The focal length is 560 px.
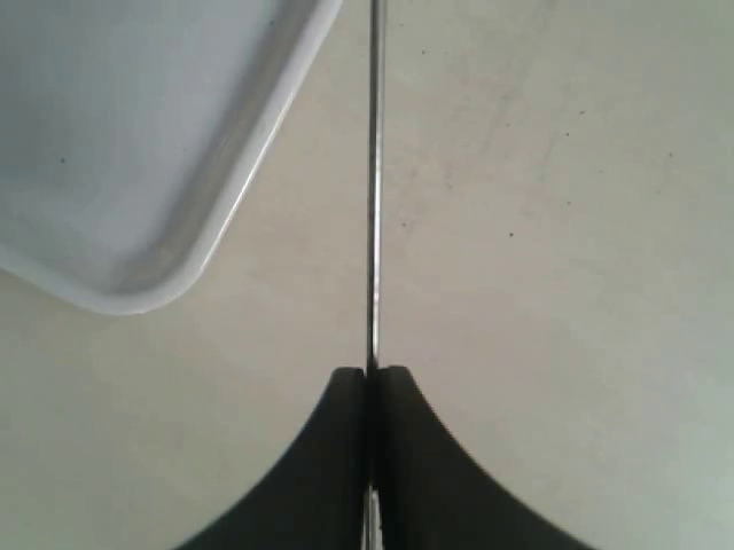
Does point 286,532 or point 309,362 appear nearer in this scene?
point 286,532

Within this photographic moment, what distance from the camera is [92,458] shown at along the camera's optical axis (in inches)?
7.74

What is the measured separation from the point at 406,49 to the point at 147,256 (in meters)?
0.110

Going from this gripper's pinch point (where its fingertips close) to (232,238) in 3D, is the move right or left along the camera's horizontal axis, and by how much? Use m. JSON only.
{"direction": "left", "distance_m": 0.047}

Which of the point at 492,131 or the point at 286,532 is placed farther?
the point at 492,131

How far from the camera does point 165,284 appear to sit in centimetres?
18.3

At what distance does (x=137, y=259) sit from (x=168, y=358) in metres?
0.035

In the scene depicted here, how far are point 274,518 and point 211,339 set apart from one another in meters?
0.134

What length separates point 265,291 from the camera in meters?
0.192

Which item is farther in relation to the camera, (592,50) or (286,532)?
(592,50)

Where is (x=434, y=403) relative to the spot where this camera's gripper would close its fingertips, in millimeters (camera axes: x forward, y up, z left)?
(74, -18, -22)

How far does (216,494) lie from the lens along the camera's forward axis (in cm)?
19.7

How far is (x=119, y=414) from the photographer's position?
0.641 ft

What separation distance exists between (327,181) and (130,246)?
2.75 inches

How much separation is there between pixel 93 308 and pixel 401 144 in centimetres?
11.4

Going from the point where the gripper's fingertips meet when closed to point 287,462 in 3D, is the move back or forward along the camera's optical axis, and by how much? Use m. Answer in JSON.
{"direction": "back", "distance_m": 0.039}

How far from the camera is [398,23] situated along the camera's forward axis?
18.7cm

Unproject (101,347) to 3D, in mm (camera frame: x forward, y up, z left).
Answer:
(194, -32, 90)

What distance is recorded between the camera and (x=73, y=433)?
7.72 inches

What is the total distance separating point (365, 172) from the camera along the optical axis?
0.623ft

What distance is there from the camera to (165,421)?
19.6 centimetres

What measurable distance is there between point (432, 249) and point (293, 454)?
0.385 feet

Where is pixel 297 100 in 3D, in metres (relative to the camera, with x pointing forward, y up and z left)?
(0.189, 0.051, 0.023)

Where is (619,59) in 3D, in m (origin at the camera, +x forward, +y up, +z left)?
(0.187, 0.064, -0.083)

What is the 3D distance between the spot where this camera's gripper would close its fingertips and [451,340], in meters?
0.078
